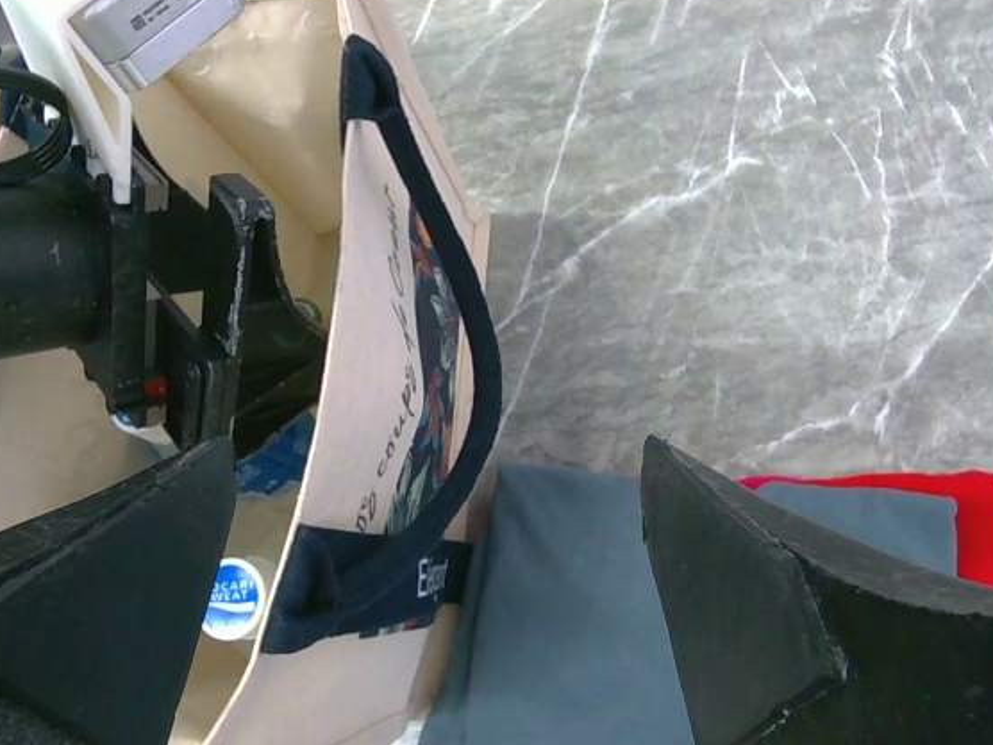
[INFO] depth of the red cloth at 986,506: 34.9 cm
[INFO] the navy handle along-axis distance ahead of gripper: 1.3 cm
[INFO] forward end effector travel left to the grey-blue cloth at 558,708: 1.7 cm
